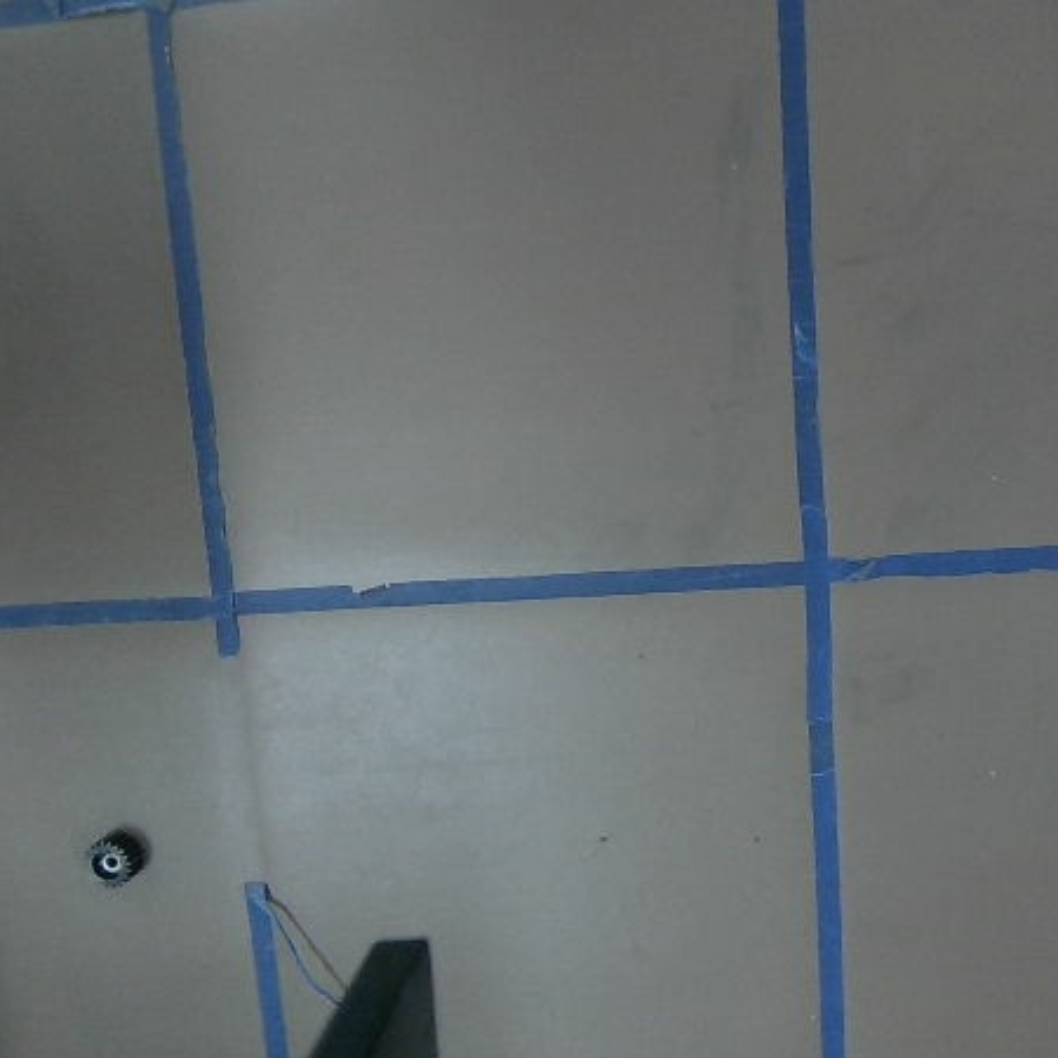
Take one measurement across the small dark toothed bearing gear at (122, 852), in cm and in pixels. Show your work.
True size ≈ 2.7 cm
Endpoints: (94, 875), (142, 837)
Size in pixels = √((142 - 94)² + (875 - 837)²) = 61 px
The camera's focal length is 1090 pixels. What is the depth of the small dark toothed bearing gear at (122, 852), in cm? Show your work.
Depth = focal length · true size / size in pixels = 1090 · 2.7 / 61 = 48.2 cm
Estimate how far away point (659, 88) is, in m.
0.414
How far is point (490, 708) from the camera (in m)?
0.458
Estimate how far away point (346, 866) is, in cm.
47.3
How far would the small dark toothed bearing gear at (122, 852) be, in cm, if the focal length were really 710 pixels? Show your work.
Depth = focal length · true size / size in pixels = 710 · 2.7 / 61 = 31.4 cm
